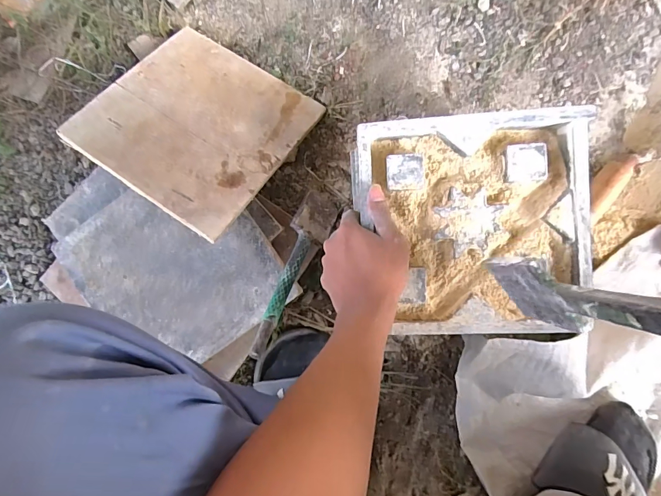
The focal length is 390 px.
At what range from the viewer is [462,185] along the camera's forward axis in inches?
16.83

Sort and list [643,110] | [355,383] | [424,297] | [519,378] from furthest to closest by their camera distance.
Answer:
1. [643,110]
2. [519,378]
3. [424,297]
4. [355,383]

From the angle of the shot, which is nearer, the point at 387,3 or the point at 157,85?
the point at 157,85

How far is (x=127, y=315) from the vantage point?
496 millimetres

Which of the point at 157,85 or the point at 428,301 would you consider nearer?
the point at 428,301

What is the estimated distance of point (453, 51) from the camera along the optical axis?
1.810 feet

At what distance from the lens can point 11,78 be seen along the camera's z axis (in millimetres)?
543

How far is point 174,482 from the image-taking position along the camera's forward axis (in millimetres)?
203

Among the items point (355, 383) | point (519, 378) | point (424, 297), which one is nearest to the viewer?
point (355, 383)

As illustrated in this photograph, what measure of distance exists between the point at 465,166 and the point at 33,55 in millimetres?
627

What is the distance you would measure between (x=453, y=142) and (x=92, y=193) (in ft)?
1.56

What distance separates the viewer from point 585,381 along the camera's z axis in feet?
1.50

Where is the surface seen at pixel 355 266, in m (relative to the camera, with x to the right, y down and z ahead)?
(0.023, 0.019, 0.398)

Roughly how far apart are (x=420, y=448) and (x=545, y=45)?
1.870ft

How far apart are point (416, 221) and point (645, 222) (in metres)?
0.31

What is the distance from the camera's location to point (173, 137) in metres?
0.48

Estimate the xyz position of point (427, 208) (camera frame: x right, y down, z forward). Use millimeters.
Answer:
(103, -43, 435)

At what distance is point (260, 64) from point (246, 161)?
177 millimetres

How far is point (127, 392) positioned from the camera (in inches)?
7.60

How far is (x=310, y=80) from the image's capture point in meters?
0.56

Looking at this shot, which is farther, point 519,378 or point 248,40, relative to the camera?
point 248,40

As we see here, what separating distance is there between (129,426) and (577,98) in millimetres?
624

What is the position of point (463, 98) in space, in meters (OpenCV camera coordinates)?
(0.179, -0.204, 0.550)
